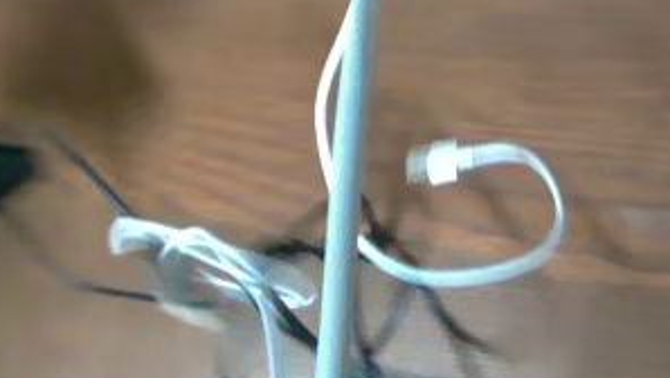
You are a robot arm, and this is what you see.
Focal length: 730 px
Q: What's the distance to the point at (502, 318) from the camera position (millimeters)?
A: Roughly 443 millimeters from the viewpoint.
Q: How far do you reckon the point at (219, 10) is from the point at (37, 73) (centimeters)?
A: The distance is about 16.3 centimeters.
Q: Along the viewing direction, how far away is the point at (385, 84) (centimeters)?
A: Close to 48.4 centimeters.
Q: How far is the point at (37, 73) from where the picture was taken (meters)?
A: 0.570 meters from the camera.
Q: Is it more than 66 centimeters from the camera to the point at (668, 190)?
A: no
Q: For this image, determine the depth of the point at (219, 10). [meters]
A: 0.528 meters from the camera.
